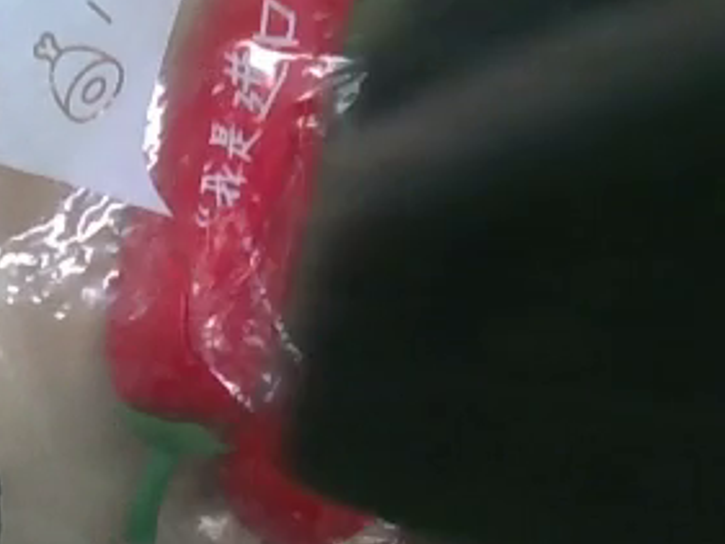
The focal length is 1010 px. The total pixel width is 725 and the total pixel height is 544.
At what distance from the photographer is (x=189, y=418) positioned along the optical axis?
15.1 centimetres

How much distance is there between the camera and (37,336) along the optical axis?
0.495ft

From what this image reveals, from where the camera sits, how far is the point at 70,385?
6.09 inches

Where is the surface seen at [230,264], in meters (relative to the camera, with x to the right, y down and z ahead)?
(-0.020, -0.001, 0.147)

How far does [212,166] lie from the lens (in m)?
0.147

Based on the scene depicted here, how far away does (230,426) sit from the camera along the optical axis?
0.151 meters

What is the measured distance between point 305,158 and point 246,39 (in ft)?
0.064

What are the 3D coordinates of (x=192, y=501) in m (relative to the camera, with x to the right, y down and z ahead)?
(-0.029, 0.039, 0.165)

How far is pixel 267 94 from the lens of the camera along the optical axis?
0.148m

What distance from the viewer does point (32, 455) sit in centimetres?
15.2

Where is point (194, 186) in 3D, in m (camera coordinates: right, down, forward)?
(-0.025, -0.012, 0.147)

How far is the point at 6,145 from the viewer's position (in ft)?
0.452

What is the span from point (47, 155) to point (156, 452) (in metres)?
0.052

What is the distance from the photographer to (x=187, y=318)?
0.146 m
